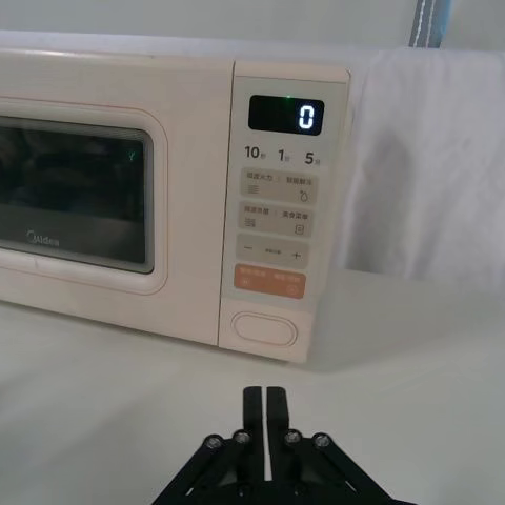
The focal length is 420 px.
### Judging by the image, how wide do you think the orange button seen at (269, 282) is?
2.3 centimetres or so.

### how far the key panel seen at (274, 226) from the orange button seen at (269, 282)
Approximately 4.8 centimetres.

### Whats the length of the orange button seen at (269, 282)
5.8 centimetres, roughly.

